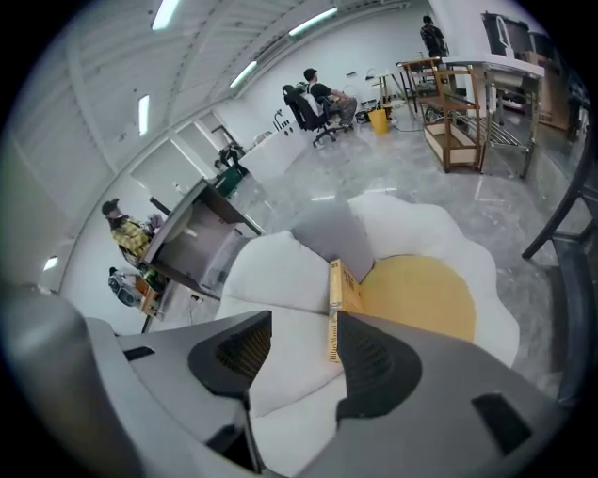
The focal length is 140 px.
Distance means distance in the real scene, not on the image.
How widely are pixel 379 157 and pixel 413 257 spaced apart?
1395 mm

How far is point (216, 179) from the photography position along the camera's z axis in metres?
3.949

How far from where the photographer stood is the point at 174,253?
1.189 m

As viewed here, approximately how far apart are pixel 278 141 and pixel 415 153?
2.236 metres

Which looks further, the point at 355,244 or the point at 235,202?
the point at 235,202

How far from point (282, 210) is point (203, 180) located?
2.848 feet

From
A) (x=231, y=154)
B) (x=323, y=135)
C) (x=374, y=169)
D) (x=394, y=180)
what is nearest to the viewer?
(x=394, y=180)

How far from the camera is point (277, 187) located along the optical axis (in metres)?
2.165

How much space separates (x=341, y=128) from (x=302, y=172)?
1382 mm

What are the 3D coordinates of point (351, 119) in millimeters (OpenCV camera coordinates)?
(944, -2203, 2067)

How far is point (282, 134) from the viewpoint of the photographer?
2401 mm

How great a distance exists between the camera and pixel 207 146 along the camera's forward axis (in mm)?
4059

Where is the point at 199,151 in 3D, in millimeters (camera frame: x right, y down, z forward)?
(-3376, -2971, 3836)

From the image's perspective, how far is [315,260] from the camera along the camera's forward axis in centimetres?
39.5

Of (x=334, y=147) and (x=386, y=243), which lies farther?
(x=334, y=147)

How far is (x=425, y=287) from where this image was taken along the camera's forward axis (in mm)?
304

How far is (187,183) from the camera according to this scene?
3.634 metres

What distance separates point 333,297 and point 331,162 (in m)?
1.906

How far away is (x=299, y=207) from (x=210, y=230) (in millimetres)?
1039

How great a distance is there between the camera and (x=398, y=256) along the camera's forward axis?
1.370 feet

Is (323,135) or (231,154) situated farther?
(231,154)

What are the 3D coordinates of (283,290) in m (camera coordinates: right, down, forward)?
(-0.036, 0.121, 0.324)

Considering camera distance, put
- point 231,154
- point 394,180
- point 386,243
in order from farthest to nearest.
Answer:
point 231,154, point 394,180, point 386,243
